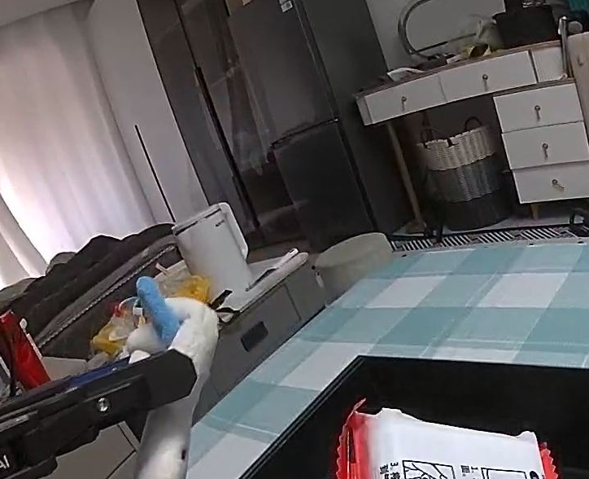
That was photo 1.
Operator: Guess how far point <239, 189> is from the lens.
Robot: ~10.3 feet
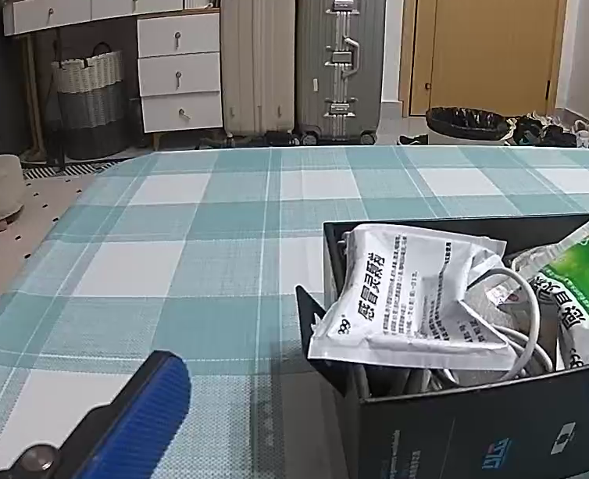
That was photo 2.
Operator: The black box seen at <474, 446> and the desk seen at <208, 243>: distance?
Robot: ~0.9 feet
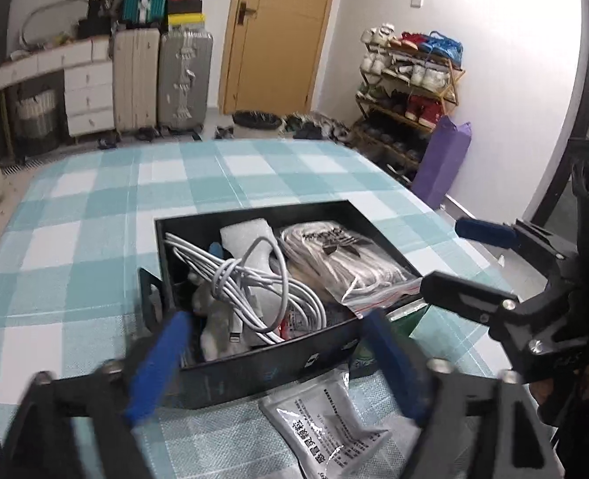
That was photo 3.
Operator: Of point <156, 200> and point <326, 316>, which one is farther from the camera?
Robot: point <156, 200>
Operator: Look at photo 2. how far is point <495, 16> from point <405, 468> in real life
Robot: ~8.3 feet
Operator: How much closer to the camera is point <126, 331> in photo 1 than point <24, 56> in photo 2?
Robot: 2.3 feet
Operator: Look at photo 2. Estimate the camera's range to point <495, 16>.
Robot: ~7.0 feet
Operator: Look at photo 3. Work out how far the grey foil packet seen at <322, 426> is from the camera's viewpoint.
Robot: ~0.5 feet
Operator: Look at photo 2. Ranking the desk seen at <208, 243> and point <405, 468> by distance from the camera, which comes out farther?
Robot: the desk seen at <208, 243>
